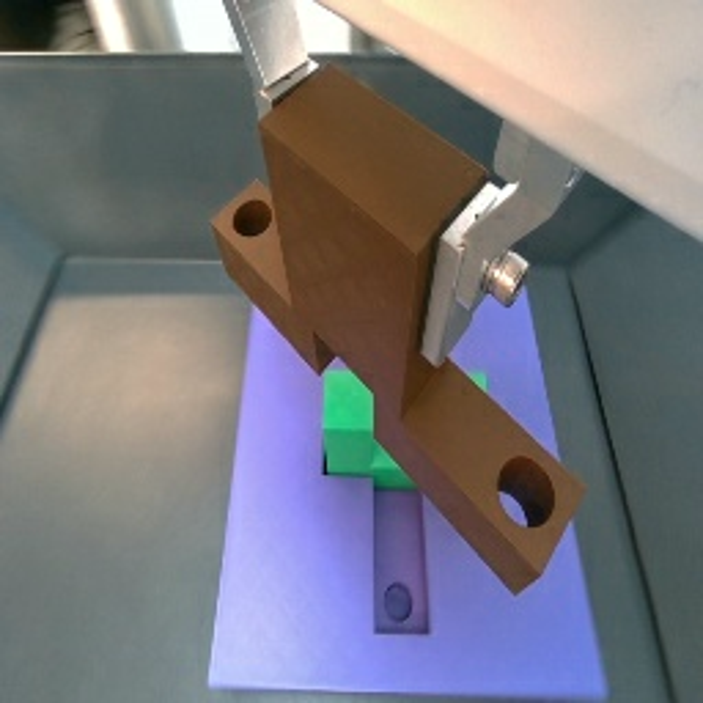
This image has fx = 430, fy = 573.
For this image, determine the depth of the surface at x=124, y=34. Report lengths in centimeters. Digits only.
37.7
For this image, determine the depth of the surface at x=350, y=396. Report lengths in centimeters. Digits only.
26.3
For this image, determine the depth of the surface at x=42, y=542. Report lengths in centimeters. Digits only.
33.2
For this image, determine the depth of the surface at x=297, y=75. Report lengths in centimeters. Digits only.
14.3
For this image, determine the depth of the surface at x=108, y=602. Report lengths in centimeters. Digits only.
31.5
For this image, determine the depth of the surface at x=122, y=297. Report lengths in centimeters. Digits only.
43.1
